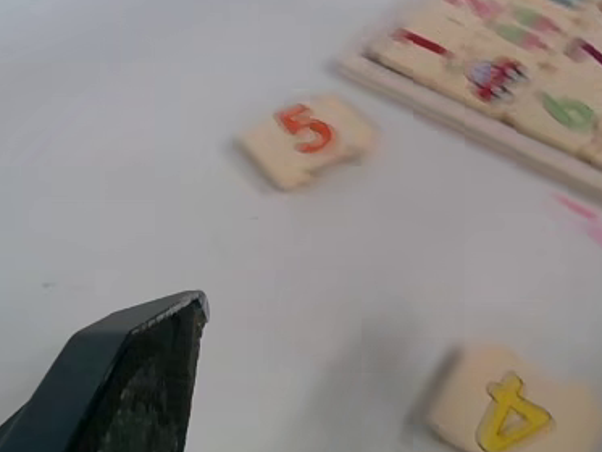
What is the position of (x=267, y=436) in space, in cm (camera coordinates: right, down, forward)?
(-0.8, 4.8, 14.5)

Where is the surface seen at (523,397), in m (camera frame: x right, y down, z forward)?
(0.054, 0.042, 0.150)

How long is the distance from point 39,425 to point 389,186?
0.473 feet

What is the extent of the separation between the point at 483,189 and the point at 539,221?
0.02m

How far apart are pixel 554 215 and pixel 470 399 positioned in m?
0.07

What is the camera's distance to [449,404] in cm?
14.9

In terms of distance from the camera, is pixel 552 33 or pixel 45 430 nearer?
pixel 45 430

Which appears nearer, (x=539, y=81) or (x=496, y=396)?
(x=496, y=396)

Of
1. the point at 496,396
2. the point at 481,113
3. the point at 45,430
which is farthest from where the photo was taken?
the point at 481,113

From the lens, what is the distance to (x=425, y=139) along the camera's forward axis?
0.677 ft

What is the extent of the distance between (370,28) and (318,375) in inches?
5.68

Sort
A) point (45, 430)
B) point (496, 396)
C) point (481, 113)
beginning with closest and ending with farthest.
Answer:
point (45, 430)
point (496, 396)
point (481, 113)

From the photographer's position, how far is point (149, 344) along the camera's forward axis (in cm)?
8.2

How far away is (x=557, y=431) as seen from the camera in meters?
0.14

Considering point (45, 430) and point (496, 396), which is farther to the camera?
point (496, 396)

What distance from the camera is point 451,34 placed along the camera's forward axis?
238 millimetres

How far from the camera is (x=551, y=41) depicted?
237 millimetres

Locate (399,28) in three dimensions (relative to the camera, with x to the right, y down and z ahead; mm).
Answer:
(38, -75, 241)

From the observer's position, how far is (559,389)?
15.1 centimetres

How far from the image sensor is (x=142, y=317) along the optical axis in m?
0.09

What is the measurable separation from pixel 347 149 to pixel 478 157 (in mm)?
42

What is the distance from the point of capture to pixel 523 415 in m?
0.15

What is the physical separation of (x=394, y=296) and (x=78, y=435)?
117 mm
